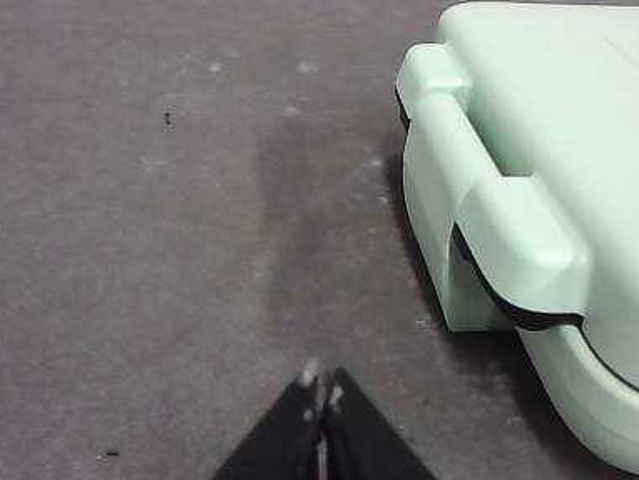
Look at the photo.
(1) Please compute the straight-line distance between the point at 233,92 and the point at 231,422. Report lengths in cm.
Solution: Approx. 27.4 cm
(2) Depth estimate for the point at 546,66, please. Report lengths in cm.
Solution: Approx. 32.3 cm
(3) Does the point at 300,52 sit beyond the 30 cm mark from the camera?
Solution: Yes
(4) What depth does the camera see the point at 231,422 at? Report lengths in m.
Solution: Approx. 0.268 m
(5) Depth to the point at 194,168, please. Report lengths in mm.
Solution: Approx. 408 mm
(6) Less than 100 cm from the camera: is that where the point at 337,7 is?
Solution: Yes
